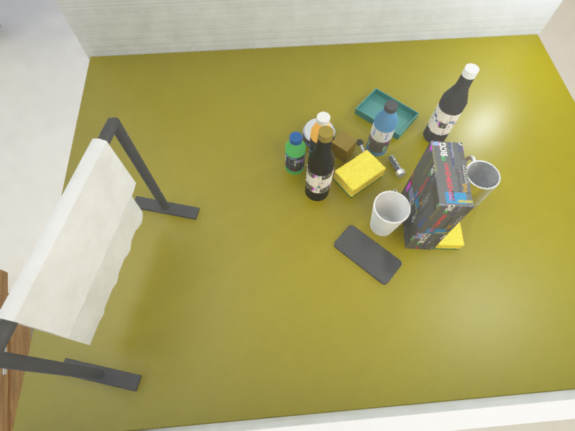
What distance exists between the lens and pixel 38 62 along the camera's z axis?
2.30 meters

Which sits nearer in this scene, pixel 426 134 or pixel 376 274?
pixel 376 274

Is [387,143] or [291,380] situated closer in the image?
[291,380]

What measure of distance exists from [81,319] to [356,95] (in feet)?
2.89

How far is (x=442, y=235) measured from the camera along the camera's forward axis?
0.81 meters

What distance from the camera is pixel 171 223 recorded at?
2.961 ft

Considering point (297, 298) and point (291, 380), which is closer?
point (291, 380)

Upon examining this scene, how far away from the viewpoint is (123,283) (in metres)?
0.84

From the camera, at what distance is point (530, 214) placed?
0.92 m

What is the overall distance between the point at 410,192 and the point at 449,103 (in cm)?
23.6

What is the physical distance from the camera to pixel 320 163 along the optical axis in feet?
2.61

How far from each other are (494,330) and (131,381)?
2.455ft

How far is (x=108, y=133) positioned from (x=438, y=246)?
71.4cm

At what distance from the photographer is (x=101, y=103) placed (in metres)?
1.07

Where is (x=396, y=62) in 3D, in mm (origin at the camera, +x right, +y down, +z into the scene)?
(331, -464, 1148)

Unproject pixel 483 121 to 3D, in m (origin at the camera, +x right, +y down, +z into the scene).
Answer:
(0.544, -0.261, 1.049)

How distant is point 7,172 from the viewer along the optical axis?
1.95 meters
